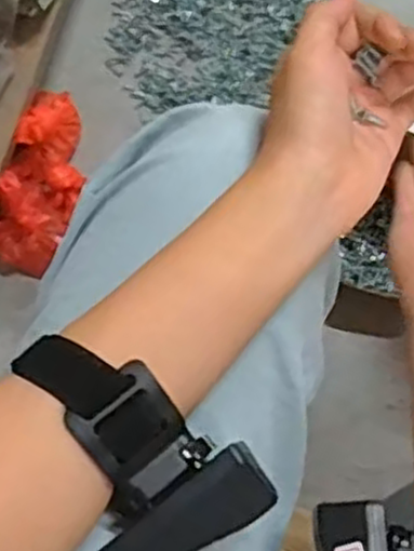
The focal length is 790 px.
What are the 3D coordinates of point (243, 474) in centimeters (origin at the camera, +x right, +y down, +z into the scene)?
(1.5, 7.8, 32.2)

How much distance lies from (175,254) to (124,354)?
0.05 meters

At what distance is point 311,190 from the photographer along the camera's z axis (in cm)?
33.4

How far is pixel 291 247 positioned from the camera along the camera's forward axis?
0.33 m

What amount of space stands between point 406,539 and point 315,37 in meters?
0.22

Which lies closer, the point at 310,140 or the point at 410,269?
the point at 310,140

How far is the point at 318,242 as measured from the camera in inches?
13.58

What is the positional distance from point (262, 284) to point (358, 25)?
5.40 inches

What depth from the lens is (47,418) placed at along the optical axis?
0.979 feet

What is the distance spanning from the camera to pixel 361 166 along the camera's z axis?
0.35 meters

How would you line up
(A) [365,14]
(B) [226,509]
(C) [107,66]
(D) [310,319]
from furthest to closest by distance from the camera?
(C) [107,66] → (D) [310,319] → (A) [365,14] → (B) [226,509]

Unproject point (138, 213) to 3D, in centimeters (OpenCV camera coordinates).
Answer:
(-3.3, -3.1, 38.8)

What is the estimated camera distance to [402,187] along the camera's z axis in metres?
0.49

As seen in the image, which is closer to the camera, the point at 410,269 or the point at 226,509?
the point at 226,509

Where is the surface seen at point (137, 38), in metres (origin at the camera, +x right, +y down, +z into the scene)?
(-0.079, -0.269, 0.884)

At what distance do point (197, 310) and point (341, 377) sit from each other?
1.791 ft

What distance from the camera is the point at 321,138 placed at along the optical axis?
33.3cm

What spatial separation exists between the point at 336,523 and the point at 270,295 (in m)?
0.11

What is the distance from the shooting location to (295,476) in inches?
16.18

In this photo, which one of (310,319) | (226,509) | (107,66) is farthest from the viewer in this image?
(107,66)

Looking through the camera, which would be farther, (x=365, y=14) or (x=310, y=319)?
(x=310, y=319)

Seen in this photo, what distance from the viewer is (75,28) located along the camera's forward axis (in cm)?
88.6

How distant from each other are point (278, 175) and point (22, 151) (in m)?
0.55
